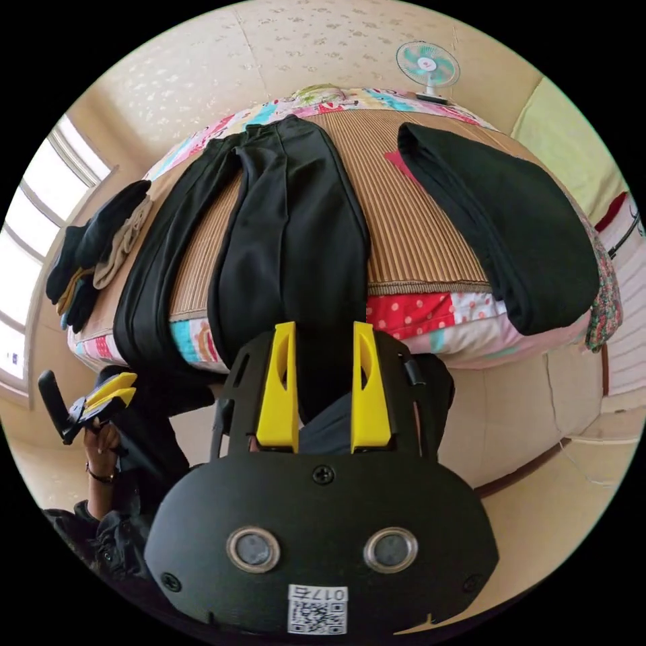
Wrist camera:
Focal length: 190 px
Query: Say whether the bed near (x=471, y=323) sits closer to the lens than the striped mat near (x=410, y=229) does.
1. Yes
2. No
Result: 1. Yes
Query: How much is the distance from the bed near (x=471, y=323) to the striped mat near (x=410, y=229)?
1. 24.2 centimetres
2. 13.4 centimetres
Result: 2. 13.4 centimetres
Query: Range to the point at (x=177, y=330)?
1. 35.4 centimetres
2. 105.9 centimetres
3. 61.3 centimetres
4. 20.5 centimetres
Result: 4. 20.5 centimetres
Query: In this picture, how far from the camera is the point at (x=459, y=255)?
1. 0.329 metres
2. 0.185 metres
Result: 2. 0.185 metres
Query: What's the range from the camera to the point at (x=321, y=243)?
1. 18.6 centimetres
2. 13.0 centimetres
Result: 1. 18.6 centimetres
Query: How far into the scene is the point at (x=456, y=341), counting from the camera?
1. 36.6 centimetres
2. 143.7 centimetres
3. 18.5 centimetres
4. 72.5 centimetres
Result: 3. 18.5 centimetres
